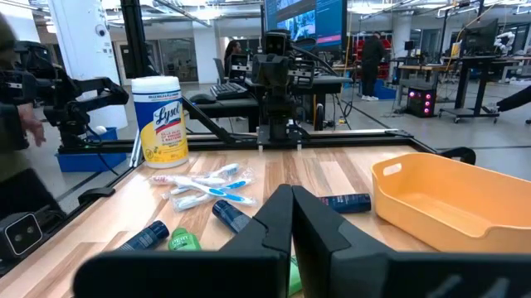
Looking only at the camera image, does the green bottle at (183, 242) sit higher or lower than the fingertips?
The green bottle at (183, 242) is lower in the camera image.
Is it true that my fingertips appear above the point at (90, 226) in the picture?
Yes.
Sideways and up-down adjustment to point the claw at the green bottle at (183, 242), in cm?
Shift it 11.6 cm to the left and 17.9 cm down.
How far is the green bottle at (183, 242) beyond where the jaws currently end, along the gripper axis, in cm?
Something like 18.7 cm.
